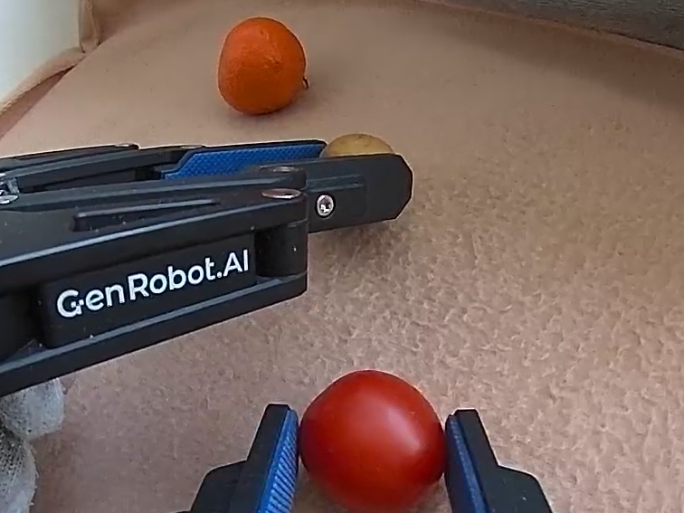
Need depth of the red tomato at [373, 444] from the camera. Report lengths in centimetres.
11 cm
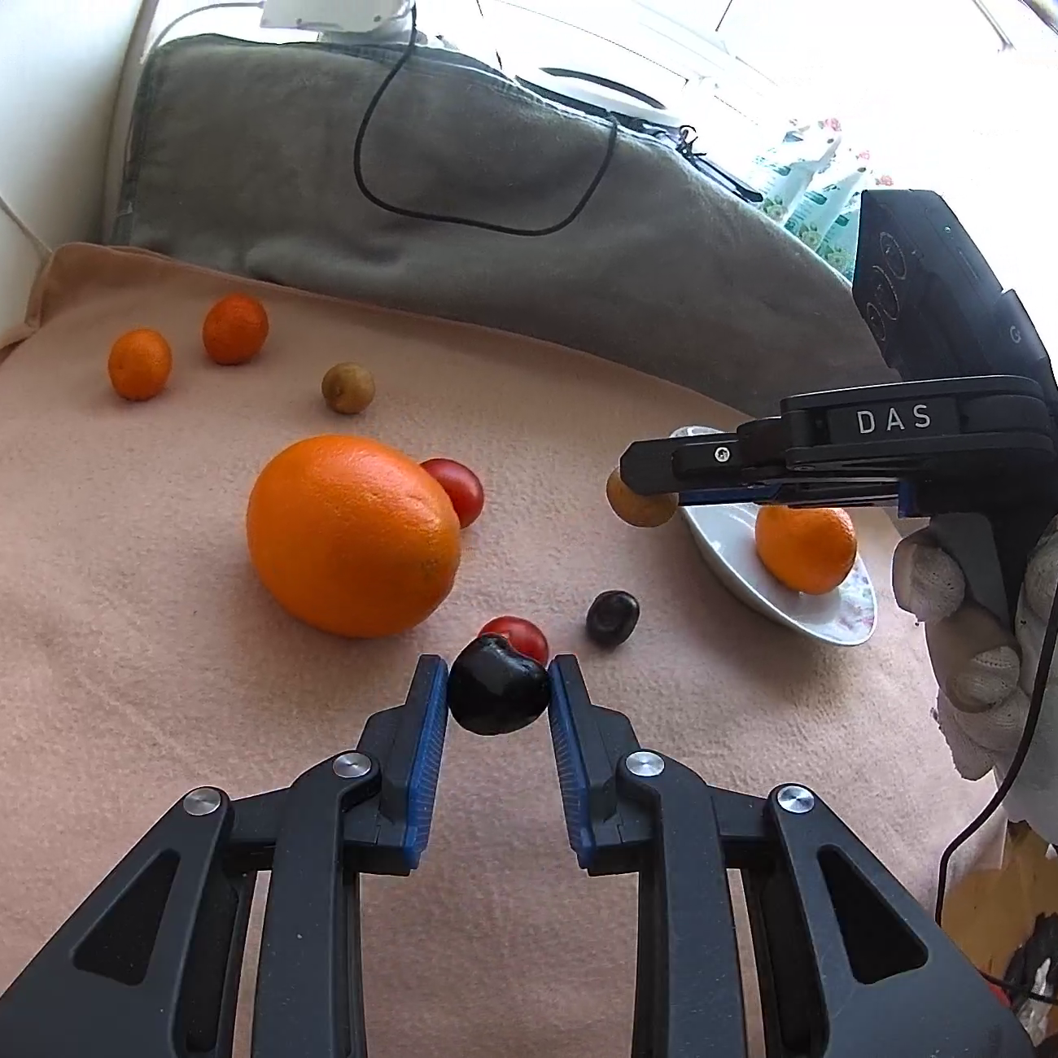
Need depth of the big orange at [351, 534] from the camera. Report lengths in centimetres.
14 cm
